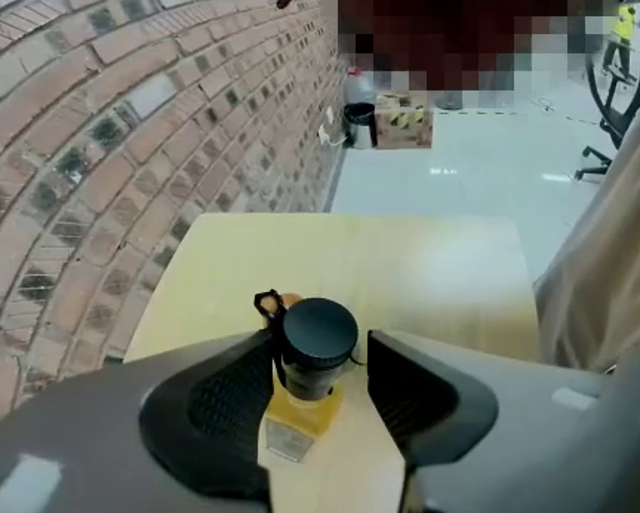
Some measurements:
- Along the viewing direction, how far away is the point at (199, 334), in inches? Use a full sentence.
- The camera sees the point at (199, 334) at a depth of 12.7 inches.
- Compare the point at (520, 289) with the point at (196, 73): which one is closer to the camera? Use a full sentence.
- Between the point at (196, 73) and the point at (520, 289), the nearer to the camera turns out to be the point at (520, 289).
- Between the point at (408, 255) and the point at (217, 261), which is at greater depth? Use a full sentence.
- Depth comparison of the point at (408, 255) and the point at (217, 261): the farther is the point at (217, 261).
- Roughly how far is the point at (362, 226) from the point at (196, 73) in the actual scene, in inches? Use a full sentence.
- The direct distance between the point at (362, 226) and the point at (196, 73) works out to 20.6 inches.
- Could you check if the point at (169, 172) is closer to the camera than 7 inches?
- no
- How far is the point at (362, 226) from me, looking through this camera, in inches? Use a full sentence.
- The point at (362, 226) lies at roughly 13.5 inches from the camera.
